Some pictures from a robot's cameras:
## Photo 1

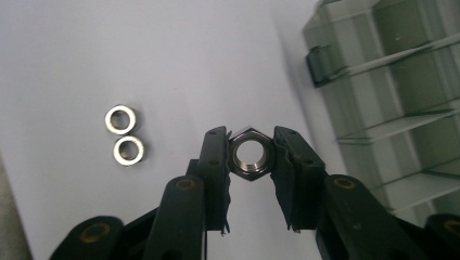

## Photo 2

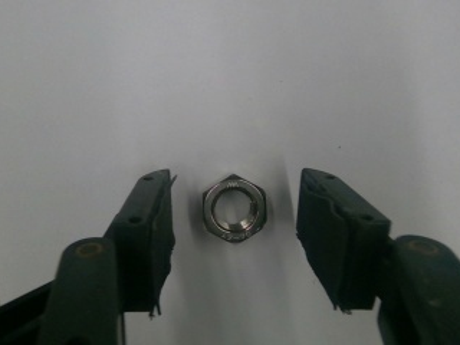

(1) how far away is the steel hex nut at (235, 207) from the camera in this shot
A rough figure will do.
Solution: 115 mm
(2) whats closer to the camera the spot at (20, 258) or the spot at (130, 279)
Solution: The spot at (130, 279)
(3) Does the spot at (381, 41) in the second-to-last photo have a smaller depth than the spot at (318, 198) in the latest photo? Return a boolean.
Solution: False
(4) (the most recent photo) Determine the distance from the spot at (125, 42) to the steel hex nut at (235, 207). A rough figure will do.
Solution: 72 mm
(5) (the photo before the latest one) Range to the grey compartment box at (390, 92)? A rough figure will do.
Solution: 196 mm
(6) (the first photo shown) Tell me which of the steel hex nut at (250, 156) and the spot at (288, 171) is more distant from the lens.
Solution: The steel hex nut at (250, 156)
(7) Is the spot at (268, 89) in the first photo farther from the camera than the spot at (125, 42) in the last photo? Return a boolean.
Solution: True
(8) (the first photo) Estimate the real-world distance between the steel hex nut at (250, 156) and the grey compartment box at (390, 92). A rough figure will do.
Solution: 130 mm
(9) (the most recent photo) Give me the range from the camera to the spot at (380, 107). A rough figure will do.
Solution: 118 mm
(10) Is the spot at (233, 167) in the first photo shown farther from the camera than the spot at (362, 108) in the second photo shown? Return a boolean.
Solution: False
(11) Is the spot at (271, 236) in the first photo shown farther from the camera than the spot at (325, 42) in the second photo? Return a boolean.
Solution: True
